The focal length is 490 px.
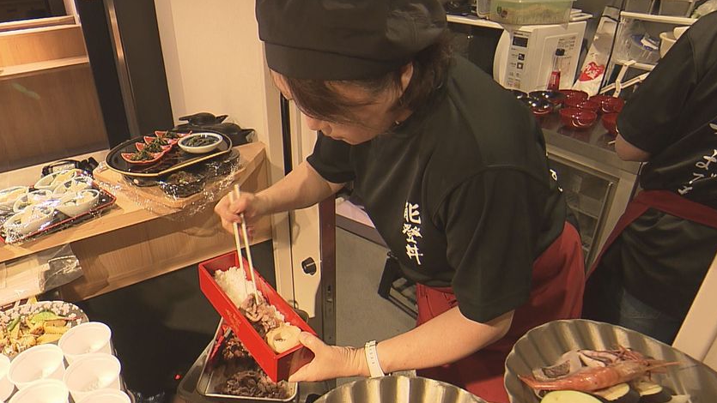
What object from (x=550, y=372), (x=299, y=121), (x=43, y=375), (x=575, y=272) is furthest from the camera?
(x=299, y=121)

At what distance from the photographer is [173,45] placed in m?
2.64

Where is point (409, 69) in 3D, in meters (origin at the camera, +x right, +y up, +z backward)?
(0.09, 0.25, -0.96)

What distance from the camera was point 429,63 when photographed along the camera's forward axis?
39.4 inches

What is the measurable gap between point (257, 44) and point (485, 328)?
136cm

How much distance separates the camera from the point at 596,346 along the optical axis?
816 millimetres

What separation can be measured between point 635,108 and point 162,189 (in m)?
1.71

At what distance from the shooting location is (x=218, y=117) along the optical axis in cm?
233

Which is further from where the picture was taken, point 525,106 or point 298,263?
point 298,263

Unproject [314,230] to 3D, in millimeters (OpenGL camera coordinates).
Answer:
(-194, -124, -2073)

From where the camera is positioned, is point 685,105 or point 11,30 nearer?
point 685,105

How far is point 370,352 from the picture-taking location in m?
1.07

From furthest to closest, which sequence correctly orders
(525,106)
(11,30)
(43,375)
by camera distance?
(11,30), (525,106), (43,375)

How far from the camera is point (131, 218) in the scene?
171 centimetres

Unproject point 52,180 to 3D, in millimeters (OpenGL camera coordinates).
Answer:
(-1216, 85, -1804)

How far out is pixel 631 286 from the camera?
1910mm

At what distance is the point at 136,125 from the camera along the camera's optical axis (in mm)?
3020

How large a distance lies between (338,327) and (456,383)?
1687 mm

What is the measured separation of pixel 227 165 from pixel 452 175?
120cm

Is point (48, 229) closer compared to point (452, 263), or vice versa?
point (452, 263)

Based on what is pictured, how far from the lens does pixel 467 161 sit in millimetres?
990

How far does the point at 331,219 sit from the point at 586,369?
1345 millimetres

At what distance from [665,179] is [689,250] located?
0.24 m
